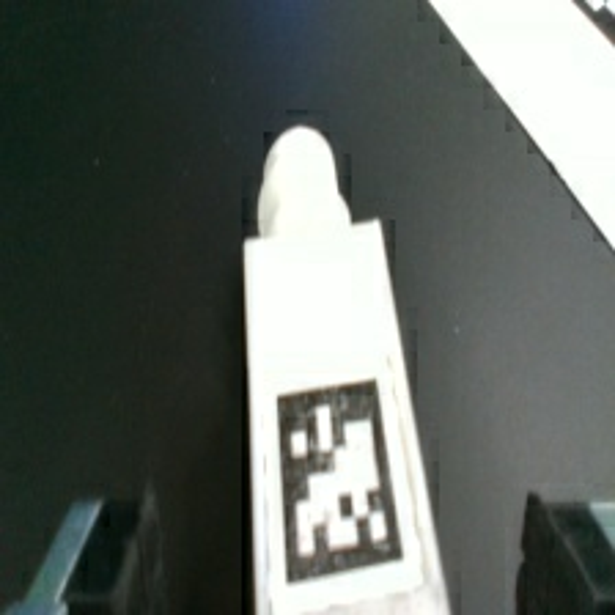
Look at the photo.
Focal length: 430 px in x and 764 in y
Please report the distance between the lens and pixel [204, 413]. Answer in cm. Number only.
11.6
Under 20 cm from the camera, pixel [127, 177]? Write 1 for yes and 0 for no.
1
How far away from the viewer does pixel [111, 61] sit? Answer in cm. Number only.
16.5
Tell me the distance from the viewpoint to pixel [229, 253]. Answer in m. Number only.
0.134
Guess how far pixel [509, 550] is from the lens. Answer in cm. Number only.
10.4
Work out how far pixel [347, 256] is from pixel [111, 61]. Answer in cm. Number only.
11.8
